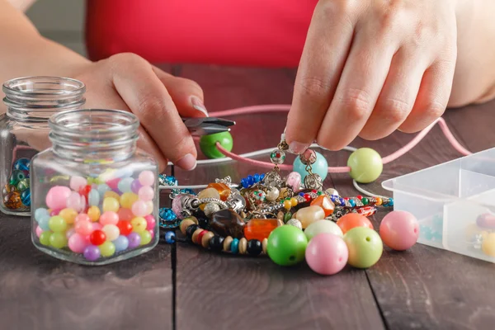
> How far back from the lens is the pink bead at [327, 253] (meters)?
Estimated at 0.486 m.
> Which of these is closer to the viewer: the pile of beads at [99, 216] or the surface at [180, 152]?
The pile of beads at [99, 216] is nearer the lens.
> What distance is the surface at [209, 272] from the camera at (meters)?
0.496 m, roughly.
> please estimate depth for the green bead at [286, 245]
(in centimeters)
49.6 cm.
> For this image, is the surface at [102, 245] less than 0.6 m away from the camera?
yes
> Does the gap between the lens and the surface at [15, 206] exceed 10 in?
yes
